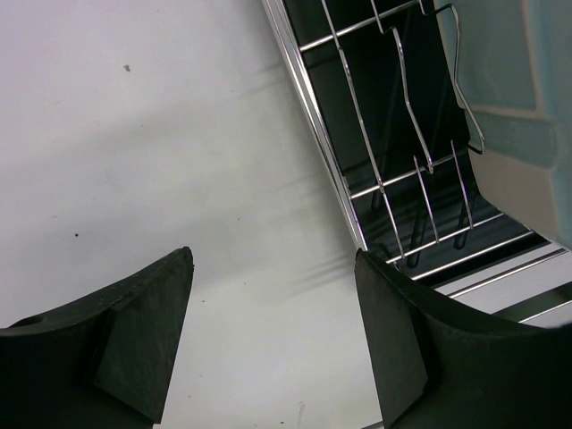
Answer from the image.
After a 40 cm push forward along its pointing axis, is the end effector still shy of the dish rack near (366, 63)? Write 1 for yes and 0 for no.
0

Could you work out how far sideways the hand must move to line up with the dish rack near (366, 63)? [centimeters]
I need to move sideways to line up with the dish rack near (366, 63), and the move is 6.7 cm right.

